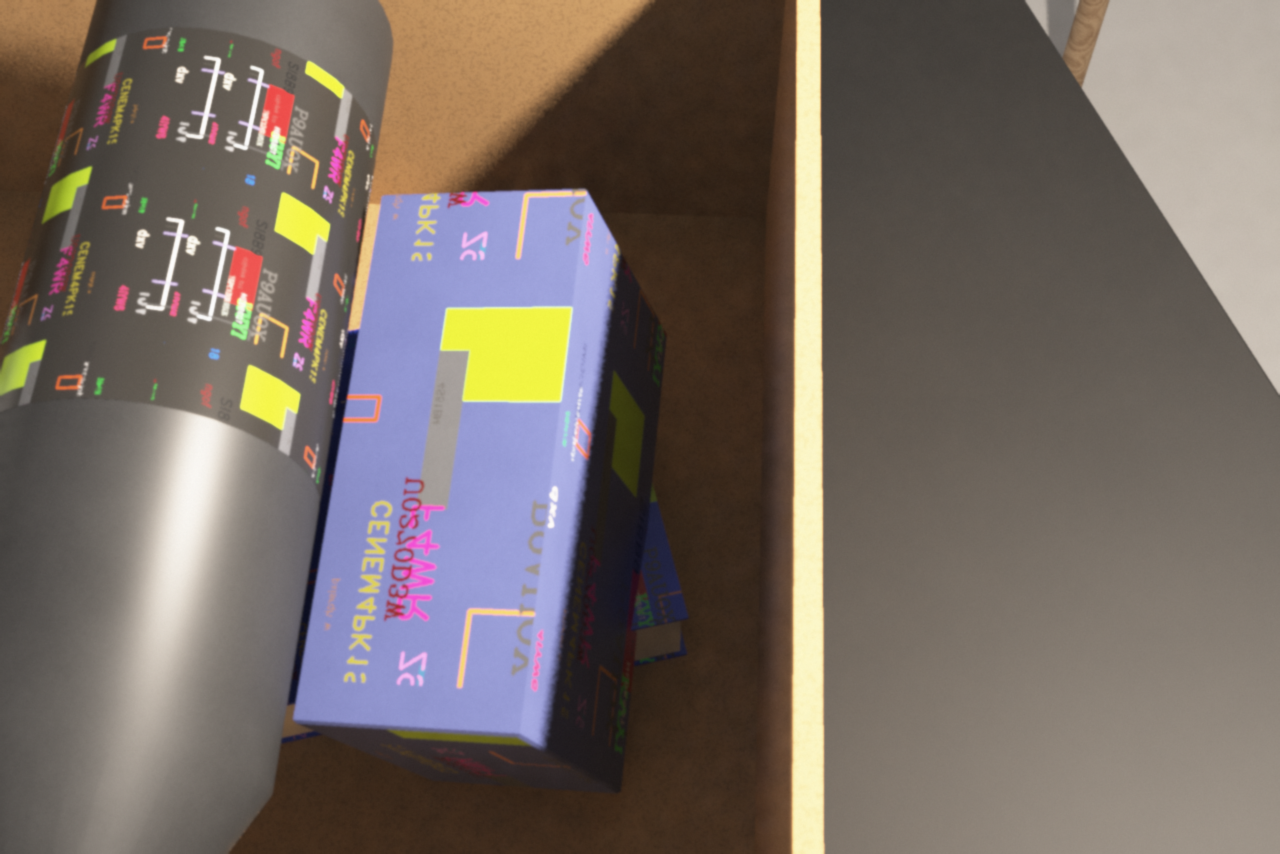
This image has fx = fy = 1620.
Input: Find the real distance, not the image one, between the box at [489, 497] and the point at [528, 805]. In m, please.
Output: roughly 0.124 m
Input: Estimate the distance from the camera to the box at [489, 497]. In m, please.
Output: roughly 0.416 m
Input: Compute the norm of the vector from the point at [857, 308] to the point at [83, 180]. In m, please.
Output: roughly 0.282 m
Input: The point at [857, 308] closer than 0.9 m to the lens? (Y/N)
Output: Y
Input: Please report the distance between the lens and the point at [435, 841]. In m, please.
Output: roughly 0.487 m
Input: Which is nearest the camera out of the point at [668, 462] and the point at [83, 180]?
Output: the point at [83, 180]
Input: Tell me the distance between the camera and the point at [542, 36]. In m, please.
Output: roughly 0.534 m
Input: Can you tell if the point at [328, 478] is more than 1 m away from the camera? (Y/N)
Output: N
